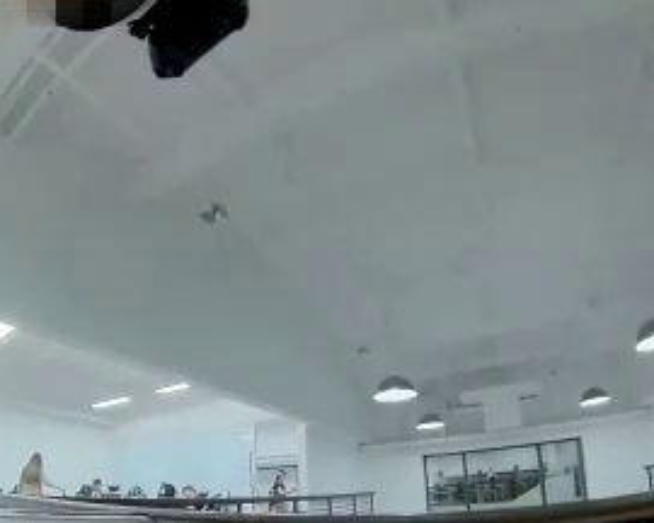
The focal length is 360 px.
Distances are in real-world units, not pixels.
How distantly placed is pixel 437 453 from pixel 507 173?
4864 millimetres

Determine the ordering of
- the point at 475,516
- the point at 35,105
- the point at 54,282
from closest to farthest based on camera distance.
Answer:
1. the point at 475,516
2. the point at 35,105
3. the point at 54,282

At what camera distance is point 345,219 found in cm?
370.1

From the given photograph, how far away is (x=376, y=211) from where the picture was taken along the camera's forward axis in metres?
3.659

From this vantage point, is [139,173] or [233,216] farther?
[233,216]

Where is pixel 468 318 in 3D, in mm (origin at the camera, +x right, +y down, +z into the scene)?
(2001, 716, 5067)

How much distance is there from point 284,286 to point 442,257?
1848 mm

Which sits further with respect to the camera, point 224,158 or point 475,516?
point 224,158

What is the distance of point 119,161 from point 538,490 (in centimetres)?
750.4

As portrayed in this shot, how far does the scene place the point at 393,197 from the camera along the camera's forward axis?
352.7 cm

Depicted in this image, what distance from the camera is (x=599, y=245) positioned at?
3917 mm

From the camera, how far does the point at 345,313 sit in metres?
4.968

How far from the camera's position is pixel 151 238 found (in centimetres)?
308.3

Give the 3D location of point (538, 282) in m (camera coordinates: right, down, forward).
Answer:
(2.660, 0.125, 4.468)

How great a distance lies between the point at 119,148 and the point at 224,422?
175.68 inches

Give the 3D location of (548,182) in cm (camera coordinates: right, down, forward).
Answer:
(204.4, -82.8, 337.5)

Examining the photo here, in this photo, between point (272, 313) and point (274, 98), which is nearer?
point (274, 98)

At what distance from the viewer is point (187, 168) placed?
2.956 m

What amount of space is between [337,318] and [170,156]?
3.066 metres

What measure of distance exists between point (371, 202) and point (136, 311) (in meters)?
2.318

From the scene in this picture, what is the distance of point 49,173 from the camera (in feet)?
7.740

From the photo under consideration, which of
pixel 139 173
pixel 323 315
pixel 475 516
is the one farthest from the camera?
pixel 323 315

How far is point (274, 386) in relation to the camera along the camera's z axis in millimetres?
4316
